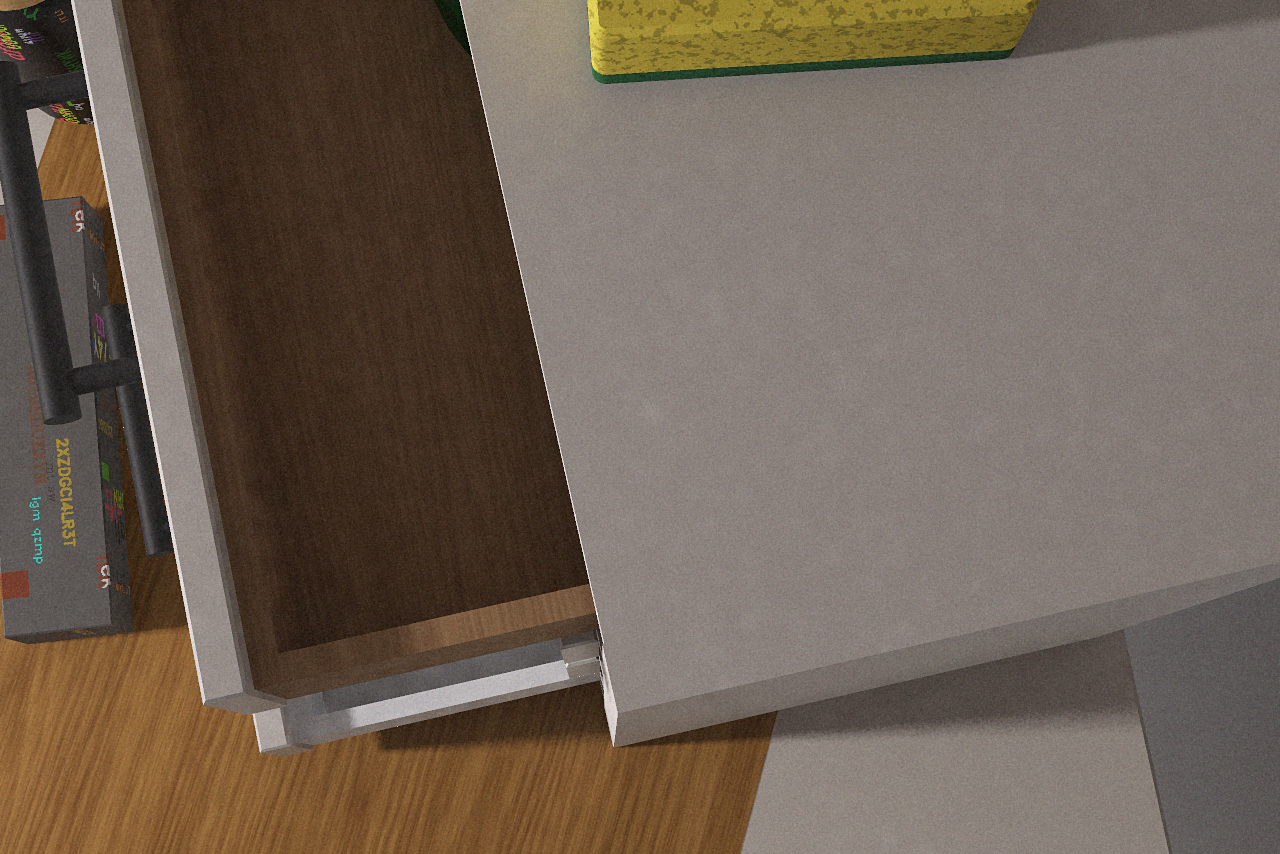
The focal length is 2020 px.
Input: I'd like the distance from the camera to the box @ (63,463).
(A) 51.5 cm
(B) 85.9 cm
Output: (B) 85.9 cm
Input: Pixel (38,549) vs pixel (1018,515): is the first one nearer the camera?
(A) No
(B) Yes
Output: (A) No
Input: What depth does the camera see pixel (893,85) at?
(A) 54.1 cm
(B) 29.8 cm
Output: (A) 54.1 cm
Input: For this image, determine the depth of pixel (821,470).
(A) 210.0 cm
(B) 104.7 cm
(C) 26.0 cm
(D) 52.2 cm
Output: (D) 52.2 cm
